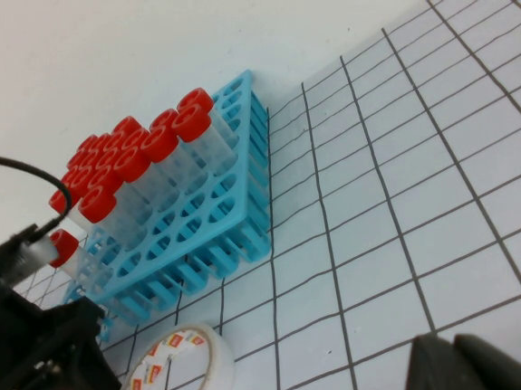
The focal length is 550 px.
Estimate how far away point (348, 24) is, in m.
0.523
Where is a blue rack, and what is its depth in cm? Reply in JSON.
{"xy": [216, 226], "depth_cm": 37.1}
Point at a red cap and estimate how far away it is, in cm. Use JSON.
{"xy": [99, 203], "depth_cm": 40.6}
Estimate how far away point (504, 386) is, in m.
0.090
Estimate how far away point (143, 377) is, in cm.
37.1
